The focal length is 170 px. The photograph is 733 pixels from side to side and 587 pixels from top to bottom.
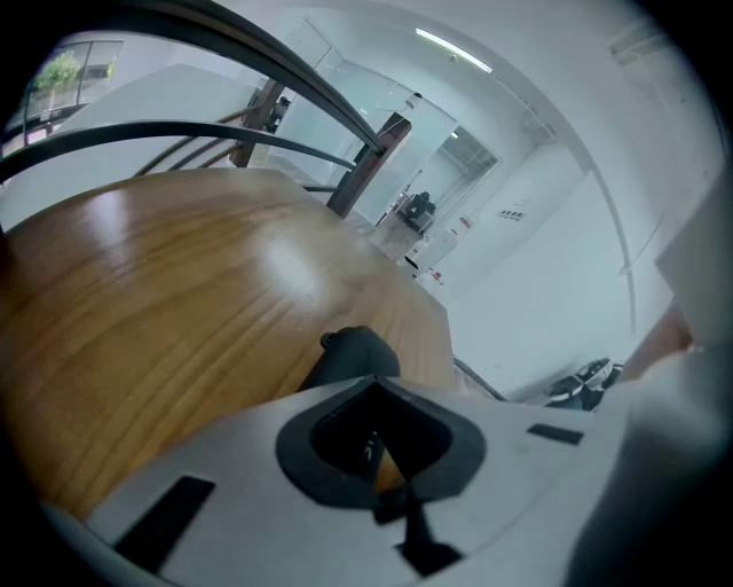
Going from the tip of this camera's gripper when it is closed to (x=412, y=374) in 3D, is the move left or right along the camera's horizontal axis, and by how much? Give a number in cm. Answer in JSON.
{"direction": "right", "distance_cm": 4.9}

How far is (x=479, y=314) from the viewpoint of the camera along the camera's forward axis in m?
1.485

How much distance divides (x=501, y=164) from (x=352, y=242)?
3541mm

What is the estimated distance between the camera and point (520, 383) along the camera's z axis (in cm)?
134.1

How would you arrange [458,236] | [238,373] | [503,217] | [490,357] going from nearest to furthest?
[238,373] → [490,357] → [503,217] → [458,236]

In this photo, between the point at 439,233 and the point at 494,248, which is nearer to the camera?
the point at 494,248

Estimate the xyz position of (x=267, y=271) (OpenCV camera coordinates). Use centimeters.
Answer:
(-11.3, -2.4, 17.5)

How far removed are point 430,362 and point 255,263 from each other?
0.272 metres

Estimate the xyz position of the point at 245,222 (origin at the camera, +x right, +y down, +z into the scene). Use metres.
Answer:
(-0.167, -0.094, 0.196)

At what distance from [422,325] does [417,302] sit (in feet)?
0.208

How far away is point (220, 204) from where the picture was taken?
183mm

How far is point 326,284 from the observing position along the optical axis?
0.222 metres

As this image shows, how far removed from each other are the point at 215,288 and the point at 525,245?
1.994 metres

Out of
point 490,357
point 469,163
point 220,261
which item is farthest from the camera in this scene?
point 469,163

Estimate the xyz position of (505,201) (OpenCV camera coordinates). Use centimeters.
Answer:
(178.8, -120.5, 177.6)

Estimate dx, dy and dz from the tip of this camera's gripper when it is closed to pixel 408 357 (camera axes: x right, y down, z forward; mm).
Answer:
(46, 36, 119)

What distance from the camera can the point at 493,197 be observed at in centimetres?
211.9

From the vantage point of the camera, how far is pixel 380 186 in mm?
2902

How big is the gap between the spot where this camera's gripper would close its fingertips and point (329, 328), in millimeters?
89

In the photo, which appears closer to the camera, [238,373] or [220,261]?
[238,373]

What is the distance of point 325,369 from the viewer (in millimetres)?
126

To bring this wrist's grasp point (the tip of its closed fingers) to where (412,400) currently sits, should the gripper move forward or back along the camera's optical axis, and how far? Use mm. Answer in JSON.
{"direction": "back", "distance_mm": 36}

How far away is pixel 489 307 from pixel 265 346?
1783 mm

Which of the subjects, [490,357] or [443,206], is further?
[443,206]

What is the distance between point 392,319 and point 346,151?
11.365ft

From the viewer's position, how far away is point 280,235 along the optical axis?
224 millimetres

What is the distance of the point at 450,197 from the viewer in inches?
184.98
